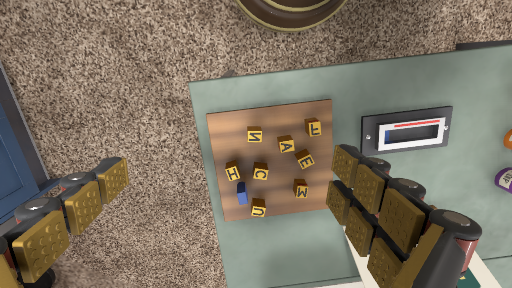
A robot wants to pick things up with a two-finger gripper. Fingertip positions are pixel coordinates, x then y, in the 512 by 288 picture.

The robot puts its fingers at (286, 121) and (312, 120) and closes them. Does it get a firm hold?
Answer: No

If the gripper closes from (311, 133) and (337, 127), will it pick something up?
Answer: No

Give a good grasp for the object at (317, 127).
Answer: [[298, 127], [324, 123]]

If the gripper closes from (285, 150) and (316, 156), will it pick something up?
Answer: No

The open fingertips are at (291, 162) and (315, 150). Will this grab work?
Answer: Yes

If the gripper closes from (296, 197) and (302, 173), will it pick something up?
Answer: Yes

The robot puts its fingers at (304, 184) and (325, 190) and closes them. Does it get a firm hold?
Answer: No

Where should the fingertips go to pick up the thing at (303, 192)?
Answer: [[287, 186], [310, 187]]

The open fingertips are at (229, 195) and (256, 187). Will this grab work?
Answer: Yes

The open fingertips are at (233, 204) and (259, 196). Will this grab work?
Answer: No

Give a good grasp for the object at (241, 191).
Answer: [[231, 192], [253, 186]]

